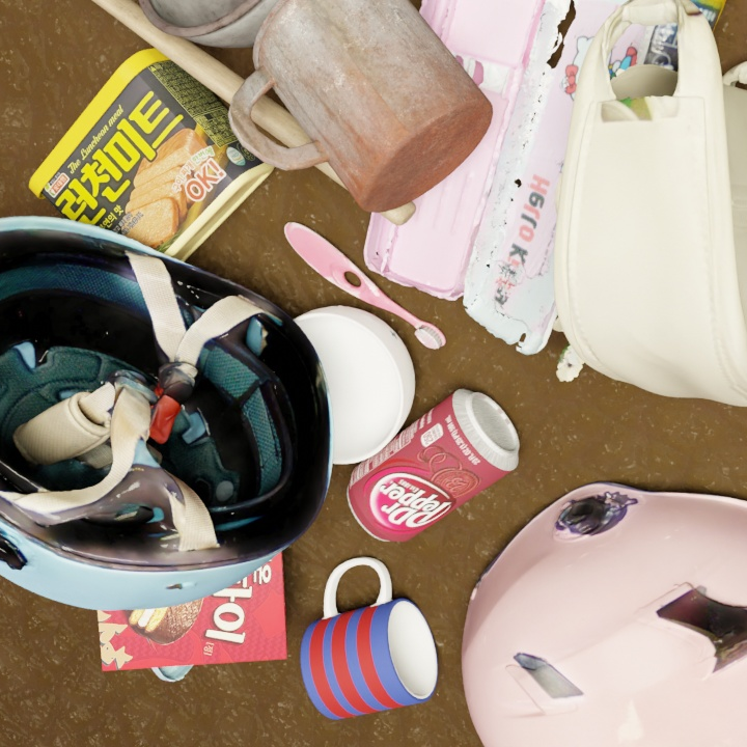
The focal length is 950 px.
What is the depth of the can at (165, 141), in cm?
63.4
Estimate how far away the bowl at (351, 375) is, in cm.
64.8
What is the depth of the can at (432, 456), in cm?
64.4
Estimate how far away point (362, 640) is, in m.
0.68
